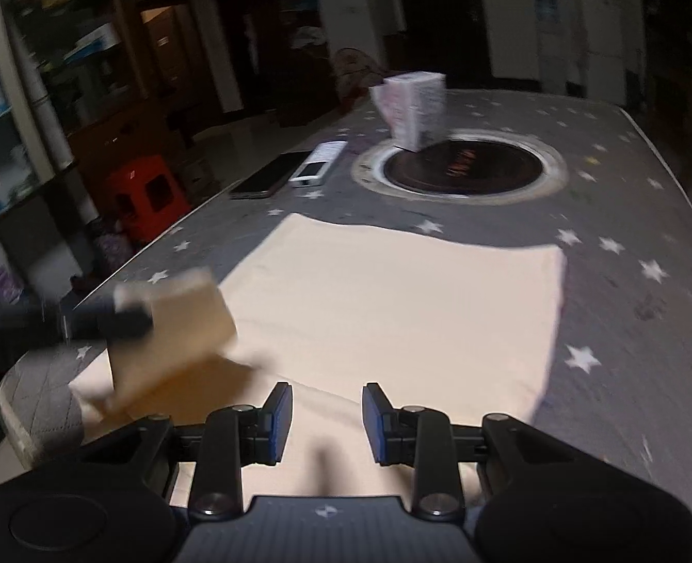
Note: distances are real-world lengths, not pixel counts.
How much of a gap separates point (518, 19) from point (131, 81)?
13.393ft

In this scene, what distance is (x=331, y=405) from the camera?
0.223 m

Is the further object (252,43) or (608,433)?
(252,43)

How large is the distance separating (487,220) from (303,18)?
4.083 metres

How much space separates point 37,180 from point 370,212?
164.8cm

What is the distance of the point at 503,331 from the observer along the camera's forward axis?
0.243 metres

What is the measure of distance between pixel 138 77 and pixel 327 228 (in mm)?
2355

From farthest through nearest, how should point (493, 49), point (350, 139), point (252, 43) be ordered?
point (493, 49), point (252, 43), point (350, 139)

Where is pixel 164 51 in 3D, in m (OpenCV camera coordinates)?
(-2.153, -2.841, 3.703)

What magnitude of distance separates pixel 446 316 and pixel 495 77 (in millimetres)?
4792

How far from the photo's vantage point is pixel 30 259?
4.580 ft

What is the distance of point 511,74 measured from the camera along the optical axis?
3833 mm

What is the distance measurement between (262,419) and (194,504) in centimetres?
4.3

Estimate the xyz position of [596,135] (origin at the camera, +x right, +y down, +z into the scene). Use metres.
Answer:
(0.469, -0.276, 0.567)

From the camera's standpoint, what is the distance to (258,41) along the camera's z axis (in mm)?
3329

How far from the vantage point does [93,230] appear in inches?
63.39

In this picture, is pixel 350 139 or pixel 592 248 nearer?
pixel 592 248

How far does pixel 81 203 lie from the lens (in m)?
1.588

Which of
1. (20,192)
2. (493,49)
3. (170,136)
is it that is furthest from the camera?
(493,49)

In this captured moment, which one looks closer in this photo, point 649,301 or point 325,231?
point 649,301

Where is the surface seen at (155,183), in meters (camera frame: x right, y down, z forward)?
(-1.040, -0.552, 1.880)

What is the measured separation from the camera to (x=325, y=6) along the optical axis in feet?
11.294

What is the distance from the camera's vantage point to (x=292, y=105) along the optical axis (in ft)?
12.201
